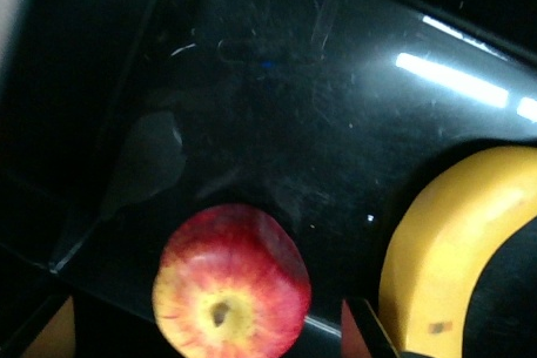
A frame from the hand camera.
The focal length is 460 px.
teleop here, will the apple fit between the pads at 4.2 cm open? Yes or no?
No.

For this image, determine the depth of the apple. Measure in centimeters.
Its depth is about 18.4 cm.

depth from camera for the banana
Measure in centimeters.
Maybe 20.1 cm.

